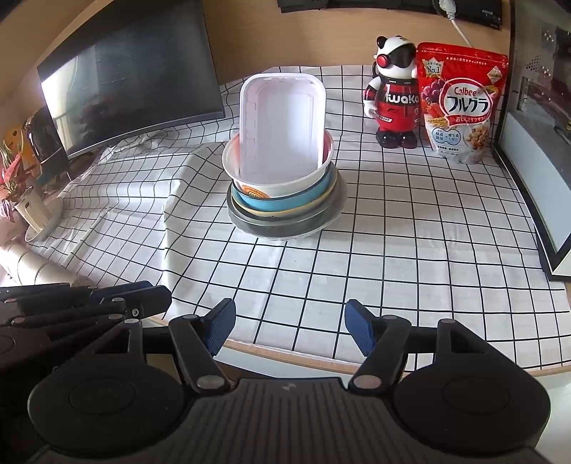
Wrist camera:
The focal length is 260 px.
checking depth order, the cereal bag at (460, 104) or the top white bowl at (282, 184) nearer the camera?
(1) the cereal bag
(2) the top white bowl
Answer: (2) the top white bowl
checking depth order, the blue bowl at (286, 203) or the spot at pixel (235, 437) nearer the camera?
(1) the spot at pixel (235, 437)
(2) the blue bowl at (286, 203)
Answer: (1) the spot at pixel (235, 437)
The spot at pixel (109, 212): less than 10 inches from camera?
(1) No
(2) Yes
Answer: (1) No
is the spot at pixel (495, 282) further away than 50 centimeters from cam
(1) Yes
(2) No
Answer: (2) No
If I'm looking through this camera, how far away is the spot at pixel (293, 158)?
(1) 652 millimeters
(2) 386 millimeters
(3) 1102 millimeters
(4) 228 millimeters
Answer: (2) 386 millimeters
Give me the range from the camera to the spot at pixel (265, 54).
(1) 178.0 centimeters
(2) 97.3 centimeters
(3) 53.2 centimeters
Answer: (3) 53.2 centimeters
